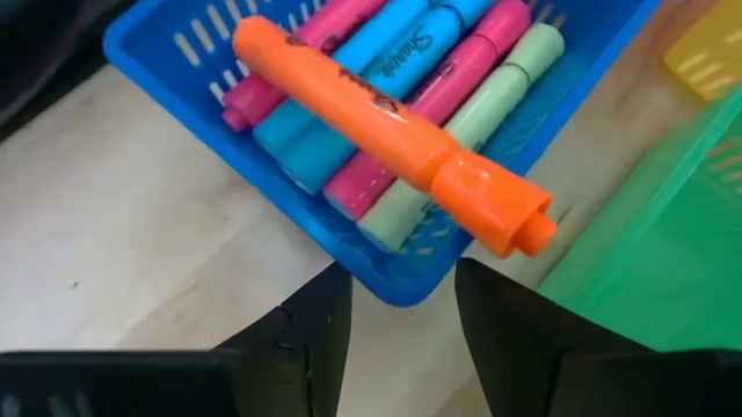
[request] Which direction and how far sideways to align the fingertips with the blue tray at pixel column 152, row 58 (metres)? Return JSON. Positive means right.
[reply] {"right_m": -0.079}
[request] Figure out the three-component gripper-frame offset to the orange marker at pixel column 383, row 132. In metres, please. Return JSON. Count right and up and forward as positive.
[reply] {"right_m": -0.008, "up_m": 0.041, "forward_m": 0.004}
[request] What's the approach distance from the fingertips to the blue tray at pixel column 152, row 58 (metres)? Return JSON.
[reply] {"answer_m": 0.028}
